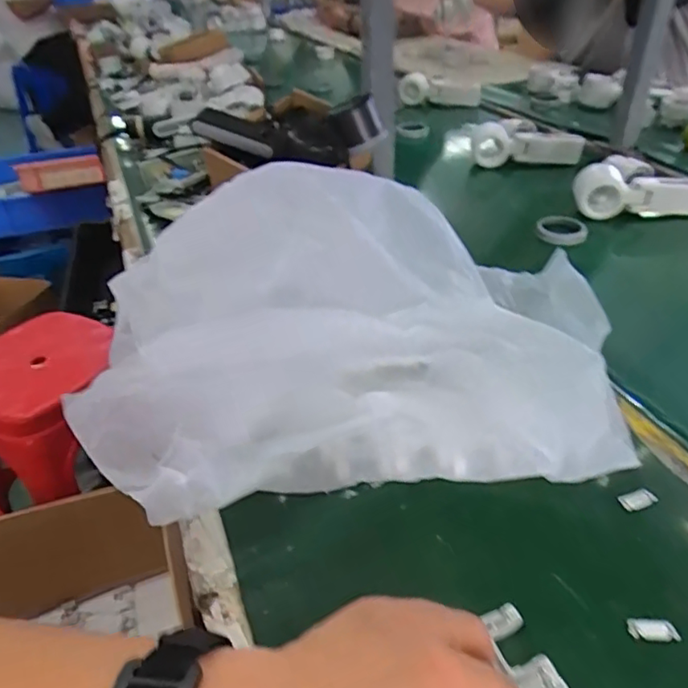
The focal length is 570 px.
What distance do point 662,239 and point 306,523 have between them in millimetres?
682

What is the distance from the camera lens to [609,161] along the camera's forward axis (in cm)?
79.1

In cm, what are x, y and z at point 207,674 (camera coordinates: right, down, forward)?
(-5.7, 13.8, 23.6)

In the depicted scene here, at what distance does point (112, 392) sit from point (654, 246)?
750mm

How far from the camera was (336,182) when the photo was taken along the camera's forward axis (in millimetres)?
508

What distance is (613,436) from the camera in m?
0.37

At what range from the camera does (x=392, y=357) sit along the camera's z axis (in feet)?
1.45

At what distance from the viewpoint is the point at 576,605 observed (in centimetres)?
31.6

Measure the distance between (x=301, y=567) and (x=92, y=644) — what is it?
0.12 m

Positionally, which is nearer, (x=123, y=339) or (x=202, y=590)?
(x=202, y=590)

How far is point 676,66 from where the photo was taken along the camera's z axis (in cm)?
144.7

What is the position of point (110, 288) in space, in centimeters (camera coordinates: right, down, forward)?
(-19.6, -4.6, 47.6)

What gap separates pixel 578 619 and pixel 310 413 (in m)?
0.20

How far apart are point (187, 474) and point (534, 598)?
0.687ft

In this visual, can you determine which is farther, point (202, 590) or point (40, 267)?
point (40, 267)

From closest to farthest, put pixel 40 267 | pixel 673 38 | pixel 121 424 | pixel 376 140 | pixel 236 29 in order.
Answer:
pixel 121 424, pixel 376 140, pixel 673 38, pixel 40 267, pixel 236 29

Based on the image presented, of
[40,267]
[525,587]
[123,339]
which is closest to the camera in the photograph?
[525,587]

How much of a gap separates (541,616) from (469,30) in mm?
1941

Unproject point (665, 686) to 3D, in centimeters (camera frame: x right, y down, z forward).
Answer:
(16.1, 17.2, 28.4)

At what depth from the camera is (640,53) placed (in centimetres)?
82.2

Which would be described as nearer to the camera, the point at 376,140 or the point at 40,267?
the point at 376,140

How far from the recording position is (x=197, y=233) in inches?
18.71

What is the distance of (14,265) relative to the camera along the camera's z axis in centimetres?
182.3
